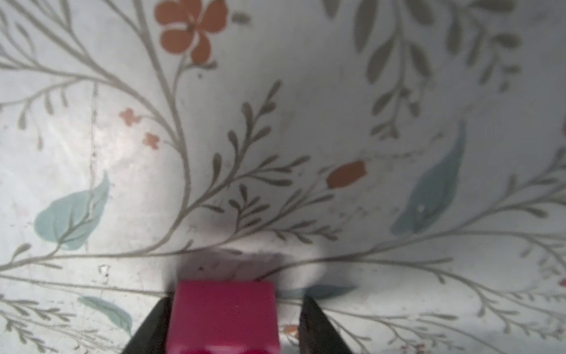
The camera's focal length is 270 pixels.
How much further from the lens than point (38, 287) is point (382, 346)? 0.041 m.
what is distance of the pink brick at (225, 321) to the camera 0.082 m.
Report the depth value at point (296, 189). 0.072 m.
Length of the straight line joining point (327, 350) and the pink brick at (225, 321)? 0.029 m.
